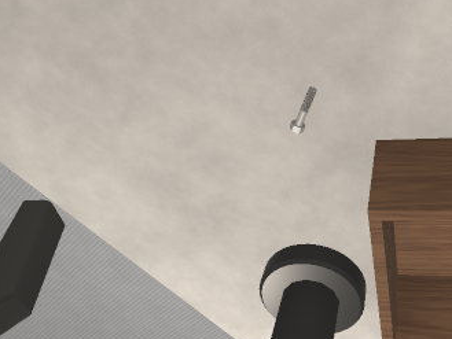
forward distance from the fingertips along the gripper's pointing direction to the bolt at x=302, y=113:
20.8 cm
fingertips → pixel x=242, y=150:
31.2 cm
fingertip plane to pixel x=445, y=164:
16.5 cm
left/right shift for the bolt at x=302, y=113:
0.6 cm to the left
